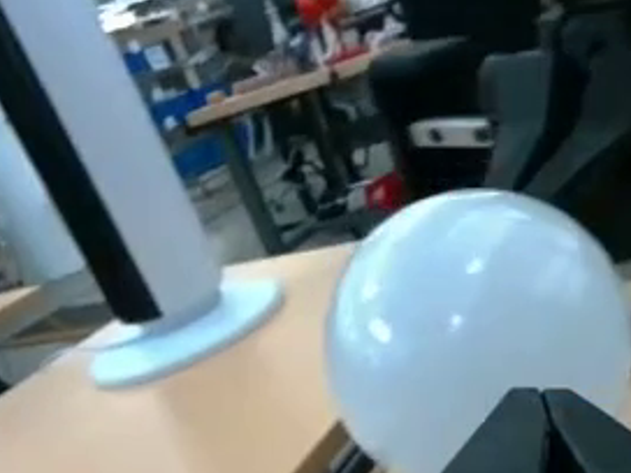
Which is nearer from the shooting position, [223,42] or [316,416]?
[316,416]

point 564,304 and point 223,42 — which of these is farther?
point 223,42

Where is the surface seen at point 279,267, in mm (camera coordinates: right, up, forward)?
(-56, -55, 1324)

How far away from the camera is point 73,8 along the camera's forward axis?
0.944 meters

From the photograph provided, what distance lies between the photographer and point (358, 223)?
118.64 inches

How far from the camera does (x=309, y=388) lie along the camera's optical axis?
2.714ft

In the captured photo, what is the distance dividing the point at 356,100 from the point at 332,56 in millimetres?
398

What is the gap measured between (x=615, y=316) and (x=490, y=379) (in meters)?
0.026

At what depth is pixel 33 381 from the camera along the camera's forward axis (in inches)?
50.17

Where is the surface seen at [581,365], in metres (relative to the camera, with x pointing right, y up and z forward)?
(0.044, -0.022, 0.119)

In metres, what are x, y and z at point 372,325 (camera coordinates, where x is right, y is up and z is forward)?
(0.010, -0.015, 0.127)

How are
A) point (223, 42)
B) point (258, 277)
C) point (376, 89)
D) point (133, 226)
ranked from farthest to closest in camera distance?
point (223, 42) > point (258, 277) > point (133, 226) > point (376, 89)

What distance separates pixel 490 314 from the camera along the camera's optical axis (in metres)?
0.119

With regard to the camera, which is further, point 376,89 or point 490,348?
point 376,89

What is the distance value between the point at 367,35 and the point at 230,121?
767 mm

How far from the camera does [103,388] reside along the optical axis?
1.102 metres

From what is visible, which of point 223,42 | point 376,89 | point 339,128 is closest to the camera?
point 376,89

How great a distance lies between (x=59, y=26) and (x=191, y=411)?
0.455m

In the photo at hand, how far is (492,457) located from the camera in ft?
0.250

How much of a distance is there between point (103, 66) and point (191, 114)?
212.6cm

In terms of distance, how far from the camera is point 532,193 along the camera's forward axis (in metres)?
0.191

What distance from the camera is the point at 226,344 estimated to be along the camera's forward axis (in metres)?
1.060

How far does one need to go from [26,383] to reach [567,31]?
1210mm
